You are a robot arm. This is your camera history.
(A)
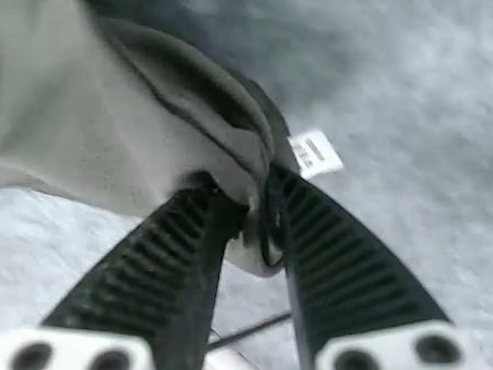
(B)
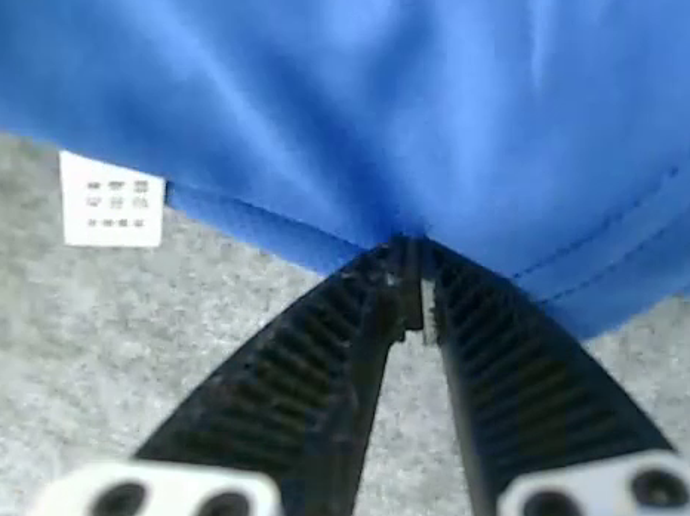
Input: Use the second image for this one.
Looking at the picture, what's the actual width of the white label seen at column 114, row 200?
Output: To grasp the white label seen at column 114, row 200, the gripper must open about 2.1cm.
